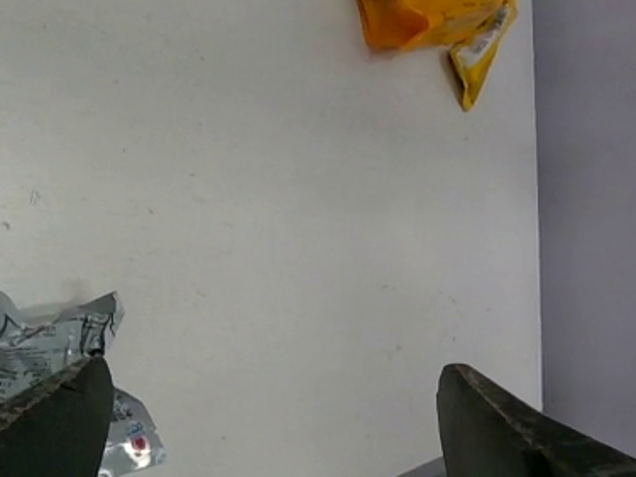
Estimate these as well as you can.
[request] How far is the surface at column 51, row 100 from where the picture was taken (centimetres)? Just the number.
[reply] 31.3
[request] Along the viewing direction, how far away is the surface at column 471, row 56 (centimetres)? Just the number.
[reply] 63.3
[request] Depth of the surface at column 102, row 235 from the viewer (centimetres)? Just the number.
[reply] 32.8
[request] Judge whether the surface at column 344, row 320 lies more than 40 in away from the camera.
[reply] no
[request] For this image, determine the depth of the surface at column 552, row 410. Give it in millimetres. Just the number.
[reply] 846
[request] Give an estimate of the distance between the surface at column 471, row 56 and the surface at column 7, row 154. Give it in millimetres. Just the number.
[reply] 458
